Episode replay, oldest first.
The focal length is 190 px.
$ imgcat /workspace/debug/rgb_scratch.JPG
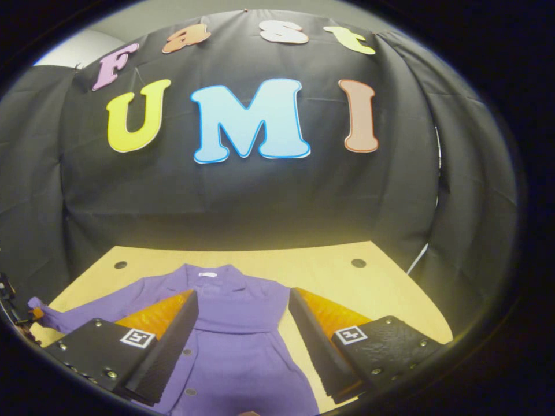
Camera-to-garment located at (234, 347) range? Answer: Approx. 0.238 meters
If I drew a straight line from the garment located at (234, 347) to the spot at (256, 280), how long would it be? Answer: Approx. 0.224 meters
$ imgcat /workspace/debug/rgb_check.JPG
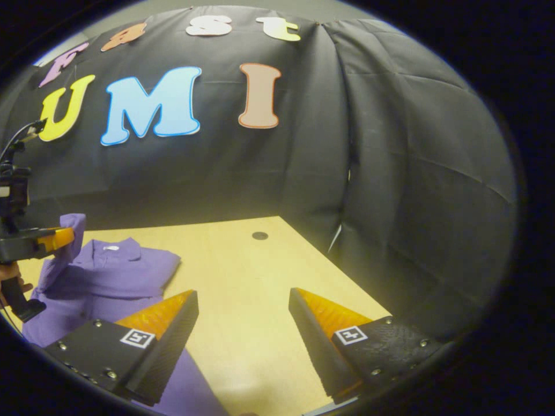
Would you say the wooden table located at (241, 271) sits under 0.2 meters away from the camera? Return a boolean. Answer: False
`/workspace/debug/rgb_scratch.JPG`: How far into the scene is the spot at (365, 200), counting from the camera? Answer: Approx. 0.613 meters
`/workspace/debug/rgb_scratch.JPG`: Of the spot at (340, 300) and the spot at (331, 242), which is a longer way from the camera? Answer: The spot at (331, 242)
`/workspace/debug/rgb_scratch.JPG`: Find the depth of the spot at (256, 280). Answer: Approx. 0.451 meters
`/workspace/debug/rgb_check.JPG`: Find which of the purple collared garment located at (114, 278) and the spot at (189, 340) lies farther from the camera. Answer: The purple collared garment located at (114, 278)
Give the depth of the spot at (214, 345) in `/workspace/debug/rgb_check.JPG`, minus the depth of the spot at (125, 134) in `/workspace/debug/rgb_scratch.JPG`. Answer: -0.206 meters
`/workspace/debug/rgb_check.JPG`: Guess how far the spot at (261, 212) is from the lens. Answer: Approx. 0.714 meters
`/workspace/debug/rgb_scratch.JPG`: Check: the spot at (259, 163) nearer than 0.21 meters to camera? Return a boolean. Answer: False
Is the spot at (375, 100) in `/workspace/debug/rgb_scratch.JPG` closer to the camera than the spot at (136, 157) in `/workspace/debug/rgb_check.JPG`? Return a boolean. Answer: False
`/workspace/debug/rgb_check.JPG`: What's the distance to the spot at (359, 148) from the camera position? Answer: Approx. 0.618 meters
